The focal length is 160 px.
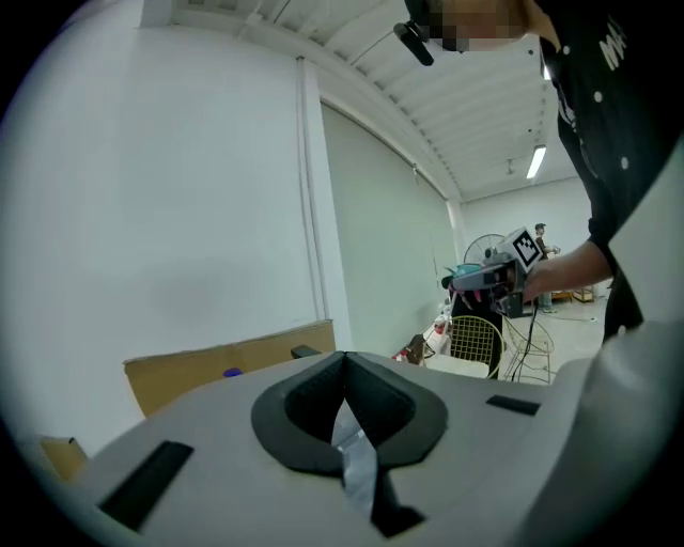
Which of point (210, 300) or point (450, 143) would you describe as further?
point (450, 143)

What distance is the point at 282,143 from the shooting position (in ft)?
1.719

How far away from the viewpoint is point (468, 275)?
0.766 ft

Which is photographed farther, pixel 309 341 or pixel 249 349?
pixel 309 341

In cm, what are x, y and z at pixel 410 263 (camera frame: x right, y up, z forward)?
(65.4, 9.5, 145.3)

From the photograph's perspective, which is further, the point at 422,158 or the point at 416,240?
the point at 422,158

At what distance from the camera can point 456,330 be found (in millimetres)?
1089

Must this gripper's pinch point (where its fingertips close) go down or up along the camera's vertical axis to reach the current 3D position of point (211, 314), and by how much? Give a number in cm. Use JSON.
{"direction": "down", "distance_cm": 5.3}

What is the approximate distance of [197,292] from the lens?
325 millimetres

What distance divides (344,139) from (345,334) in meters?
1.359

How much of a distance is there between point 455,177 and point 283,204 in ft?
12.629

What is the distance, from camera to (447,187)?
2.797m

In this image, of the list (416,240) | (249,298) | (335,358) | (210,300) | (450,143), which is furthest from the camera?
(450,143)

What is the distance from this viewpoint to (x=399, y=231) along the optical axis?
1368 mm

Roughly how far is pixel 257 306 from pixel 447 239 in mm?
3129

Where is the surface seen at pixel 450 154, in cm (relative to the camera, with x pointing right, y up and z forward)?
(183.3, 201.3, 204.4)

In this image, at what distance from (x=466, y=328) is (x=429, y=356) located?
37.1 cm

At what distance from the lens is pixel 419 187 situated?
6.497 feet

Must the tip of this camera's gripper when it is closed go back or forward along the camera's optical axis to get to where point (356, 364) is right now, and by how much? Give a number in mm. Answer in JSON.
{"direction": "back", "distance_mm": 20}

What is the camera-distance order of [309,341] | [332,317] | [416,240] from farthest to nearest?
[416,240]
[332,317]
[309,341]

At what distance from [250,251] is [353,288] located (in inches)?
23.95

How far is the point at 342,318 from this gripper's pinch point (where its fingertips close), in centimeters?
49.0

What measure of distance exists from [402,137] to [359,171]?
1.104 m

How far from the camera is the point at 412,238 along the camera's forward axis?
1536 millimetres

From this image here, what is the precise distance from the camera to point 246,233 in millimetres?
425

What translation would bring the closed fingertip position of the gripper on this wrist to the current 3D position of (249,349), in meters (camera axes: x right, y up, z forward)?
(-0.254, -0.151, 0.263)

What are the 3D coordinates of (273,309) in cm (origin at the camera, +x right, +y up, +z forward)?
(-20.4, -10.7, 45.2)
